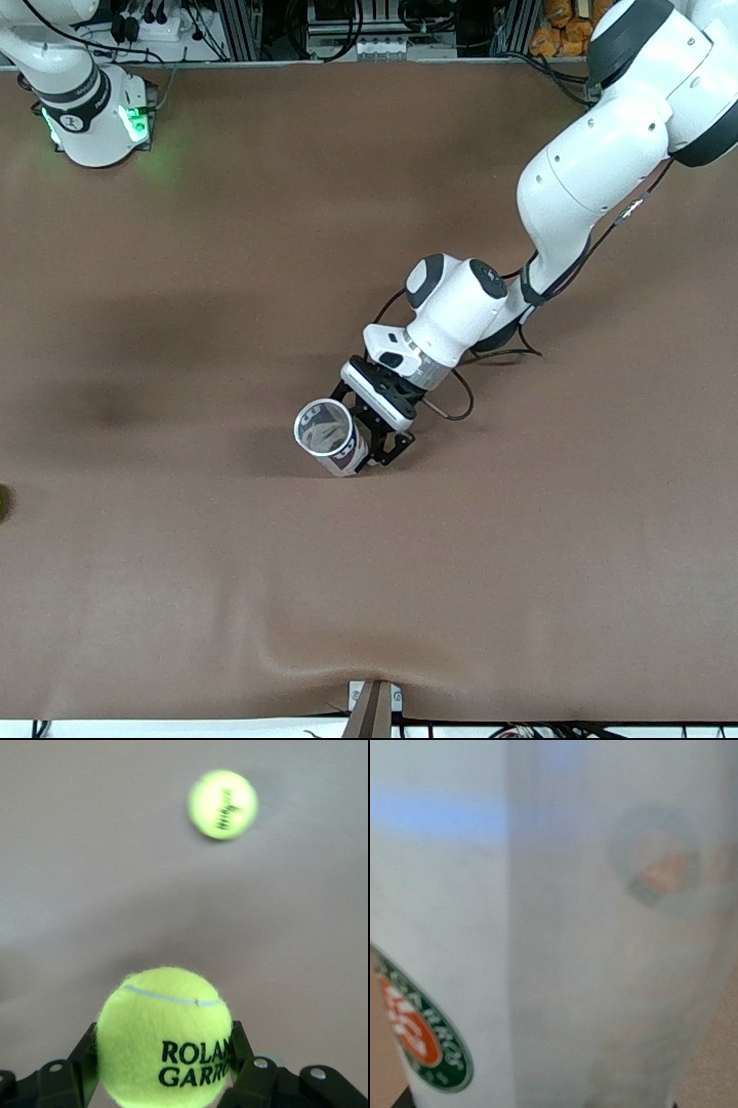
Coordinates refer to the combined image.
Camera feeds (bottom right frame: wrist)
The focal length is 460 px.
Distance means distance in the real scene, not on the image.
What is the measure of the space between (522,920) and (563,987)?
0.01 meters

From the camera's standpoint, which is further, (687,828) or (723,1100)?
(723,1100)

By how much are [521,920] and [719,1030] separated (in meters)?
0.18

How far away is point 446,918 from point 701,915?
0.04m

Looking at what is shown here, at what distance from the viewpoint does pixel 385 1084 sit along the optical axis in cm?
19.1

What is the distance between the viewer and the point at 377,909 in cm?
6.9

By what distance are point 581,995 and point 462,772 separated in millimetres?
36

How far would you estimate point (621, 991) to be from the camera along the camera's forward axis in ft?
0.23

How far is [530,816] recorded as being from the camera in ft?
0.17

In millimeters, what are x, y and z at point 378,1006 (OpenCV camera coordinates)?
(-84, 40, 219)

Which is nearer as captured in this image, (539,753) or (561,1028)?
(539,753)

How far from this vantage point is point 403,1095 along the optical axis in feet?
0.45

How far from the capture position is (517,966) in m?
0.07

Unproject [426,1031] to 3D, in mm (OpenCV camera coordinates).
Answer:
(-22, 19, 80)

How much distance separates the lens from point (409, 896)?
6.4 centimetres

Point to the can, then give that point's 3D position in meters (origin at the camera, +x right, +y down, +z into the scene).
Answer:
(554,922), at (0.000, 0.000, 0.061)

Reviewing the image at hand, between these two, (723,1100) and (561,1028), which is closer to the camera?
(561,1028)

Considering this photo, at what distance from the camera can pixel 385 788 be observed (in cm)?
5.5
